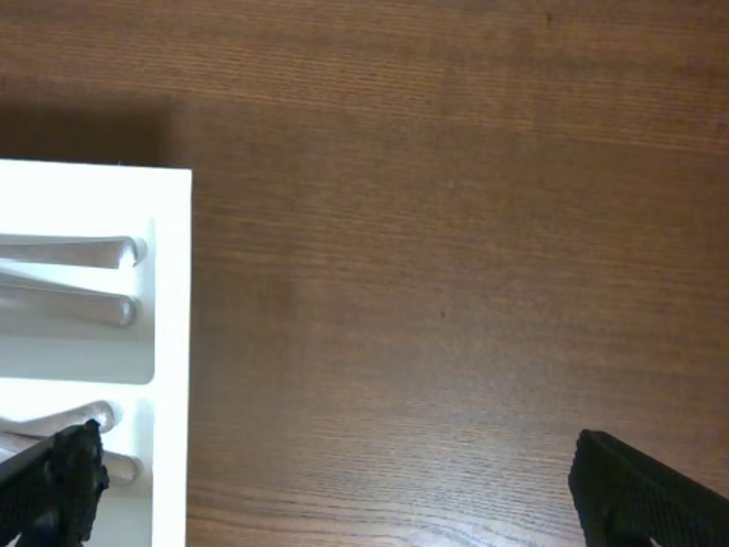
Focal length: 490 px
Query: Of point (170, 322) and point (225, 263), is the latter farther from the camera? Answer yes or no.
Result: yes
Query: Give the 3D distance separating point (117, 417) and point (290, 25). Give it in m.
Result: Measured in 3D, the distance from point (117, 417) to point (290, 25) is 0.265 metres.
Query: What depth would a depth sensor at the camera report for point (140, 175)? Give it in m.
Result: Measured from the camera, point (140, 175) is 0.245 metres away.
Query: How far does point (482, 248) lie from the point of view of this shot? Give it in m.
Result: The distance between the lens and point (482, 248) is 0.311 metres.
